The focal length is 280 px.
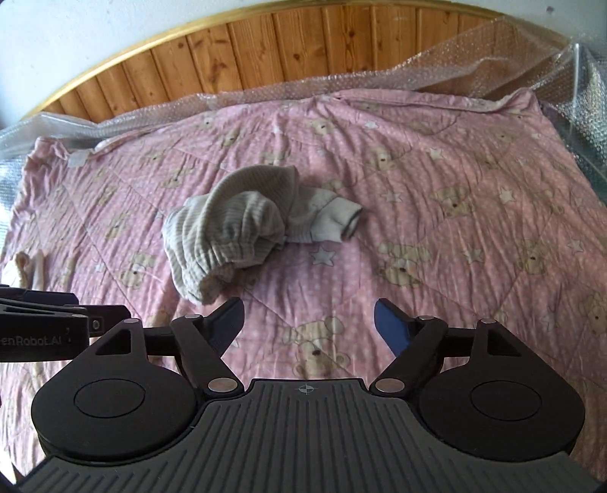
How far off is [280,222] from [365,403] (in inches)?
9.97

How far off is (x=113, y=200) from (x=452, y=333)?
0.573 meters

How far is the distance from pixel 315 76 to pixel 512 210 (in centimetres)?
39.7

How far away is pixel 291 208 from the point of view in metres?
0.334

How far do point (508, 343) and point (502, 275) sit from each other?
0.234m

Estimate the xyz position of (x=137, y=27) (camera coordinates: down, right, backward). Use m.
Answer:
(-0.464, -0.371, -0.393)

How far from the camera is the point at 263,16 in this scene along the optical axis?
0.372 metres

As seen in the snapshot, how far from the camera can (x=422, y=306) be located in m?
0.251

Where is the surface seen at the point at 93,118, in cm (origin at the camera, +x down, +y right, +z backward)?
(-33.6, -58.6, -54.6)

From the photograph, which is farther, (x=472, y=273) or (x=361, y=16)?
(x=361, y=16)

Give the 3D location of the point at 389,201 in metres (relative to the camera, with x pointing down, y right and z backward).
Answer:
(-0.049, 0.097, -0.336)

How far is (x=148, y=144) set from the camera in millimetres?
532

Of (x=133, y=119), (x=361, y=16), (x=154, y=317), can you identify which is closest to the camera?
(x=154, y=317)

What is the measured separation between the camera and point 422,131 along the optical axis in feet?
1.372

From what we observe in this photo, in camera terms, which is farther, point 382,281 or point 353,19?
point 353,19

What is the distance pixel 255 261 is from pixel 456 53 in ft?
1.593

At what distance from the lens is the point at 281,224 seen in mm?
300

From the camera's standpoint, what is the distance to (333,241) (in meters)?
0.313

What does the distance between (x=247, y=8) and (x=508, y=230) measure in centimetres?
55.9

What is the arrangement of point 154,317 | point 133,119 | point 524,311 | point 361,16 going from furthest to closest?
point 133,119, point 361,16, point 154,317, point 524,311

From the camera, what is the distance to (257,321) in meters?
0.268

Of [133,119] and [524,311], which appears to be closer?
[524,311]

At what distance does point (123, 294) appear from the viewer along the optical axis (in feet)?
1.022
